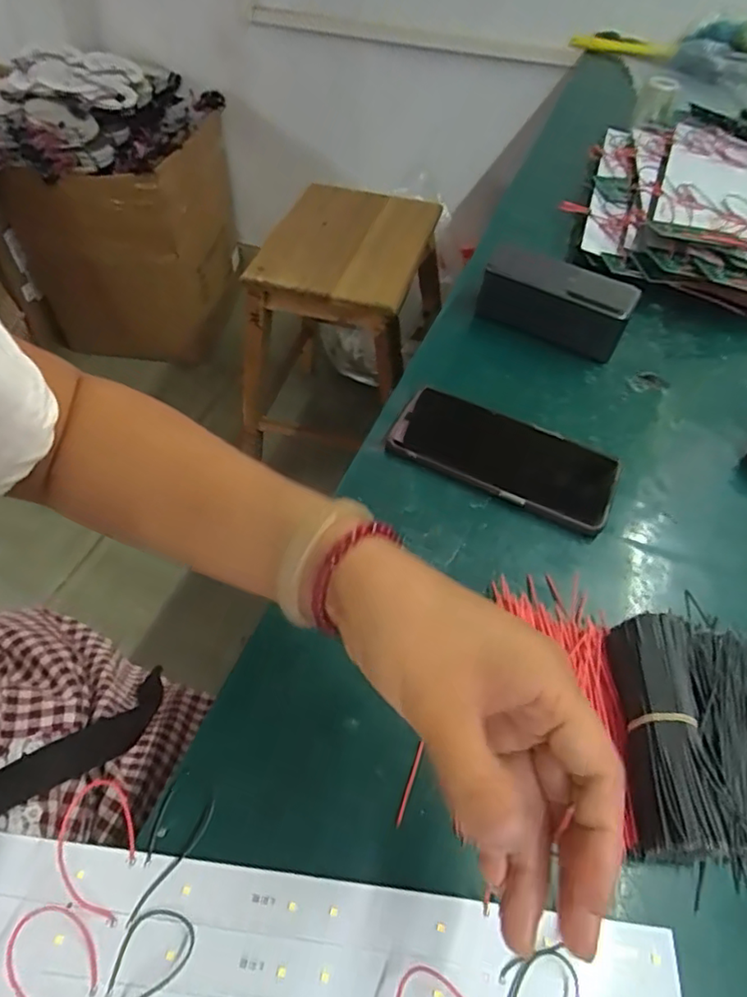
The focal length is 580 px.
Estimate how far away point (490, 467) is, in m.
0.429
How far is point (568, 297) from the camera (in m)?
0.503
